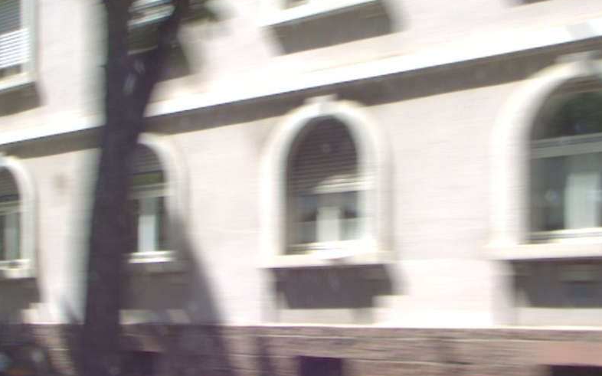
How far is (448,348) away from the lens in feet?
27.3

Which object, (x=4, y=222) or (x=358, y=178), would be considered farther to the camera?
(x=4, y=222)

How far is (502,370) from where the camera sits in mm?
7975

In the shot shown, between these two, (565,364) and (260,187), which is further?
(260,187)

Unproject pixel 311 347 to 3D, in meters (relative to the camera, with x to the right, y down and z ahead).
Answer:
(0.13, 1.89, 9.16)

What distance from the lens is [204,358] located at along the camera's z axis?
9.93 m

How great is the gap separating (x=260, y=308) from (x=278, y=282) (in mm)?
425

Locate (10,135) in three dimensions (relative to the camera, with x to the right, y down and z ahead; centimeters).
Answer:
(-477, -81, 1238)

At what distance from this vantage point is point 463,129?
8.67 m

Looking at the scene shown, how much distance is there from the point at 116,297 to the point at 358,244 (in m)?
4.42

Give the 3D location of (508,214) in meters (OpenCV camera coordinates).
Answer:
(2.22, 0.29, 8.22)

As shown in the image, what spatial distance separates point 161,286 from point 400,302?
11.9 feet

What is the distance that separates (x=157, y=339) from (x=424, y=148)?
14.8 ft

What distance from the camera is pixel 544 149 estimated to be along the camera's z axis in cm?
836

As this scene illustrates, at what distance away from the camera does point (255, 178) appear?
9976mm

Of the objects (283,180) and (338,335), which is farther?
(283,180)

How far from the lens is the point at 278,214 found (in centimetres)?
969

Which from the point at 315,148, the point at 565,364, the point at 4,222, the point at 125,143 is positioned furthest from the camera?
the point at 4,222

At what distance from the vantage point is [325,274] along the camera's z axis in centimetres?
930

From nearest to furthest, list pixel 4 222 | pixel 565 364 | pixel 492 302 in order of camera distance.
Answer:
pixel 565 364, pixel 492 302, pixel 4 222

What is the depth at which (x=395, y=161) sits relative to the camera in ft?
29.5

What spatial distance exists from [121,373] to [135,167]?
1465 mm

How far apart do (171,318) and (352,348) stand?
2.88 m
